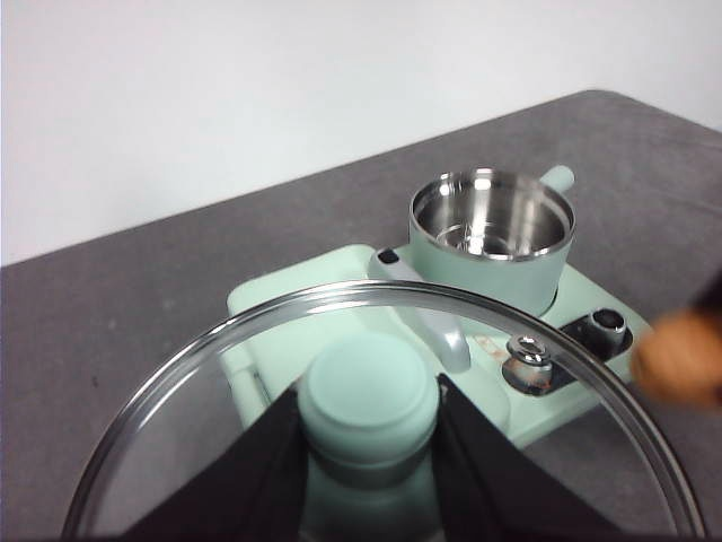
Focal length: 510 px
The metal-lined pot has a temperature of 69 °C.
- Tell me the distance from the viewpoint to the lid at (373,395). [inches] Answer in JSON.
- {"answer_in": 4}
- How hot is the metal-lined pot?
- The metal-lined pot is at 69 °C.
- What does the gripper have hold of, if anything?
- A clear lid, by its green knob
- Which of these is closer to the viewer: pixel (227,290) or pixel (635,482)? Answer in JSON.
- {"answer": "pixel (635,482)"}
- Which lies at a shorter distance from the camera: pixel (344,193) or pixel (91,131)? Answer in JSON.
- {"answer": "pixel (91,131)"}
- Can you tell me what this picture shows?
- A clear round lid with a pale green knob is held up close to the camera, with a metal-lined pot on a mint green appliance on a dark surface behind it.
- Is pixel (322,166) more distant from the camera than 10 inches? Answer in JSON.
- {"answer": true}
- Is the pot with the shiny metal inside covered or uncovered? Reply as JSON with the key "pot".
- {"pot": "uncovered"}
